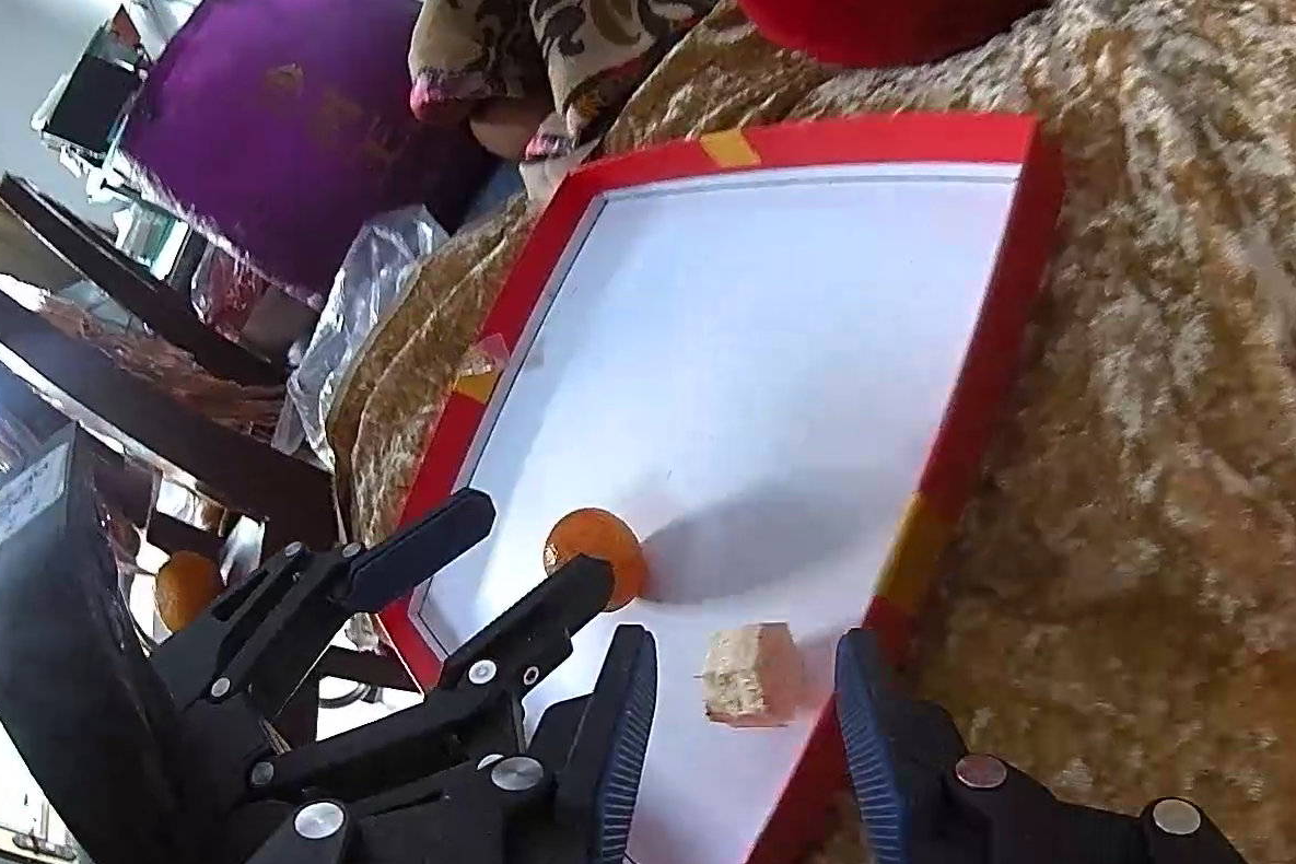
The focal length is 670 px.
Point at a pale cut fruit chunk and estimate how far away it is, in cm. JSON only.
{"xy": [750, 673], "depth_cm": 16.4}
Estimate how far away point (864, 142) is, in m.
0.211
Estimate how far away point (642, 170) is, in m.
0.306
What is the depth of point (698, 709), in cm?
20.1
